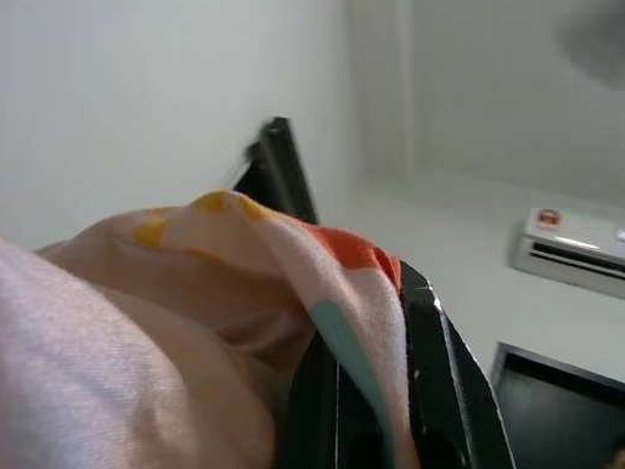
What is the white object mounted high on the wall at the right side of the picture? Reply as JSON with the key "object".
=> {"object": "air conditioner"}
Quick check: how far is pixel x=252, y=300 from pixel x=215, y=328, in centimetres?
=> About 0.9 cm.
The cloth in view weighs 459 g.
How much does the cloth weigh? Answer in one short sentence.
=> The cloth weighs 459 g.
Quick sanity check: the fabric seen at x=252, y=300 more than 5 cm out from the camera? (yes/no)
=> Yes.
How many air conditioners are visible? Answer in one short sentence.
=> There is one air conditioner visible.
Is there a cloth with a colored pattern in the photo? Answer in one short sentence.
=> Yes, there is a cloth with a colored pattern.
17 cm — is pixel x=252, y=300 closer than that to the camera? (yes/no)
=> Yes.
